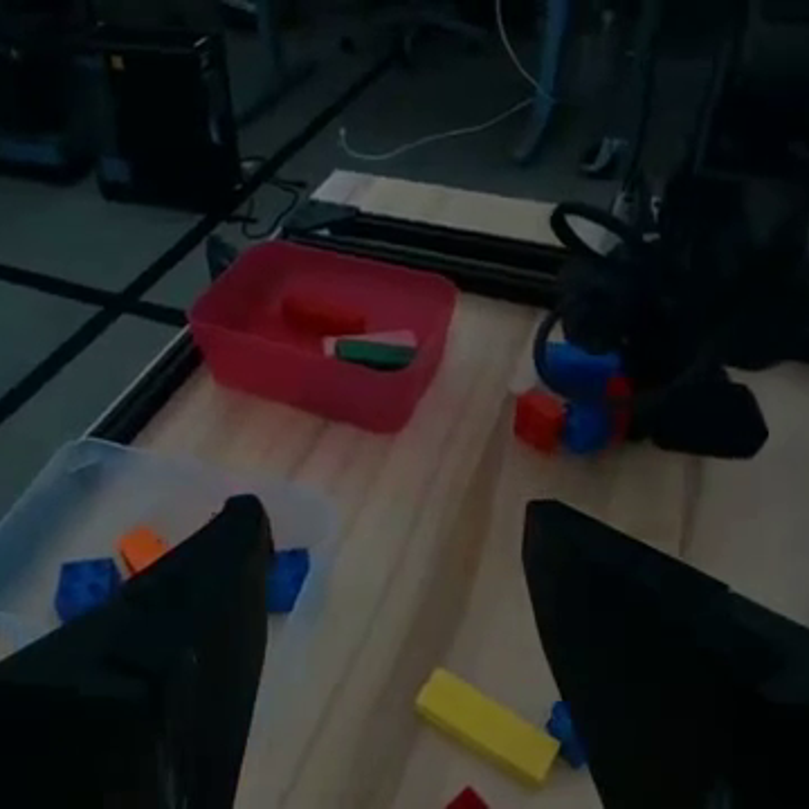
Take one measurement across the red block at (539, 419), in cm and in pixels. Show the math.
True size: about 4.0 cm
Edge pixels: (539, 392), (539, 448)
Size in pixels = 448 - 392 = 56 px
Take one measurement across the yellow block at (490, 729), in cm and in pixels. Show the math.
True size: about 7.2 cm
Edge pixels: (423, 686), (550, 767)
Size in pixels = sqrt((550 - 423)^2 + (767 - 686)^2) = 151 px
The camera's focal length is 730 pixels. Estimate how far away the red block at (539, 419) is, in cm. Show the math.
Distance from the camera = focal length * true size / size in pixels = 730 * 4.0 / 56 = 52.1 cm
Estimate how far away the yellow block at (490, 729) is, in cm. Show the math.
Distance from the camera = focal length * true size / size in pixels = 730 * 7.2 / 151 = 34.8 cm
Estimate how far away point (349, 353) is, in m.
0.57
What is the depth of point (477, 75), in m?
3.21
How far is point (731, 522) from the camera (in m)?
0.47
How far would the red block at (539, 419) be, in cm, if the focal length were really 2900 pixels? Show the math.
Distance from the camera = focal length * true size / size in pixels = 2900 * 4.0 / 56 = 207.1 cm
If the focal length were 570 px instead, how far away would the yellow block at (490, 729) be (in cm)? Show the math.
Distance from the camera = focal length * true size / size in pixels = 570 * 7.2 / 151 = 27.2 cm
